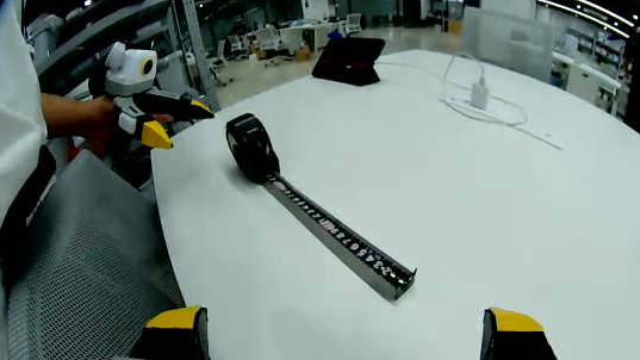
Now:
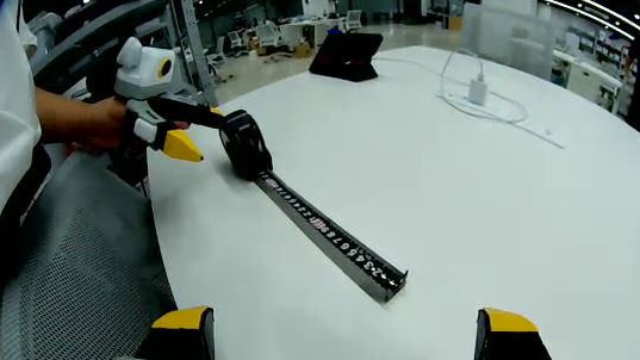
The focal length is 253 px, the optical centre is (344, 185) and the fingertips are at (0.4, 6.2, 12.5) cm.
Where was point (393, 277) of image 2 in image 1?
[402, 275]
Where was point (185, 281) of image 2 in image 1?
[193, 281]
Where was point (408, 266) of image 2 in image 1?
[415, 265]
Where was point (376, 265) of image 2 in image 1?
[385, 264]
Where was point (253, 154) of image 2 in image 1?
[260, 157]
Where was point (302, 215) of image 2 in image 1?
[311, 216]
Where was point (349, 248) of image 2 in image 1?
[359, 248]
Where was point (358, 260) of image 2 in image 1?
[367, 260]
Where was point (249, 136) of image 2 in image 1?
[257, 139]
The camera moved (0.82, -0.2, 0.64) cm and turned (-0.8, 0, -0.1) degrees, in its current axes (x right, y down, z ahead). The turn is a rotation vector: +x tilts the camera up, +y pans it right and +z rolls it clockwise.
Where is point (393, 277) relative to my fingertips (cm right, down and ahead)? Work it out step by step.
In image 1: (402, 275)
Lens distortion: small
Corrected for the turn = (402, 275) rotated by (0.8, 0, 0.1) degrees = (402, 271)
Parallax in x = 402 - 393 = 9 px, too small to triangulate
Estimated depth: about 19.0 cm
Right of the camera: about 3.9 cm
Down from the camera: about 7.3 cm
Offset = (right, down, depth) - fingertips = (3.9, 7.3, 19.0) - (0.4, 6.2, 12.5) = (3.5, 1.1, 6.5) cm
Is that point where the fingertips would close? no
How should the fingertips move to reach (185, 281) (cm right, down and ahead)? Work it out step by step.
In image 1: (193, 281)
Lens distortion: too large to triangulate
Estimated depth: about 20.9 cm
Right of the camera: about -16.4 cm
Down from the camera: about 9.9 cm
Offset = (right, down, depth) - fingertips = (-16.4, 9.9, 20.9) - (0.4, 6.2, 12.5) = (-16.8, 3.7, 8.4) cm
Is that point where the fingertips would close? no
